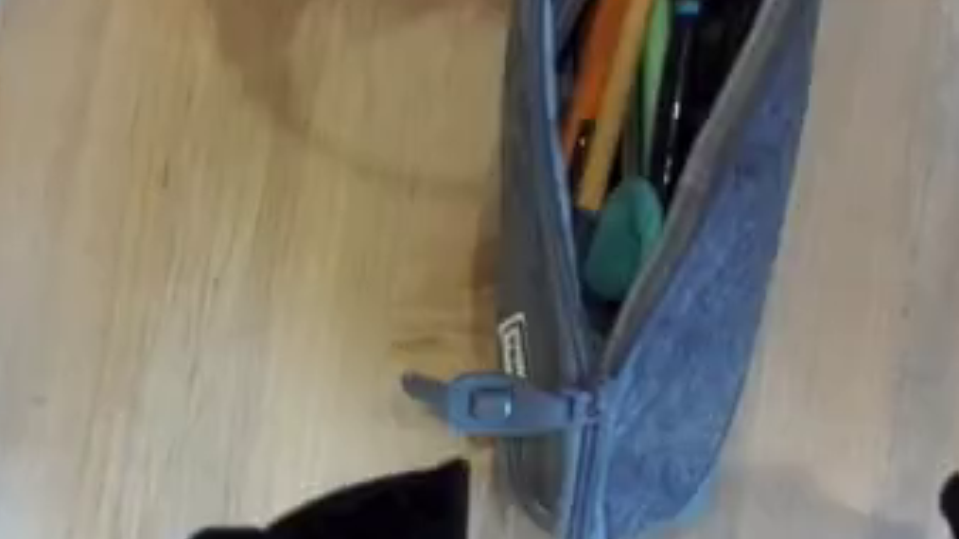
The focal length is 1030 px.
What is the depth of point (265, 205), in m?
0.404
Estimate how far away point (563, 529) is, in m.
0.322
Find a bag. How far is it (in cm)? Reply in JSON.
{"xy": [605, 404], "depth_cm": 28.9}
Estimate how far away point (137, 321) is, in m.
0.404
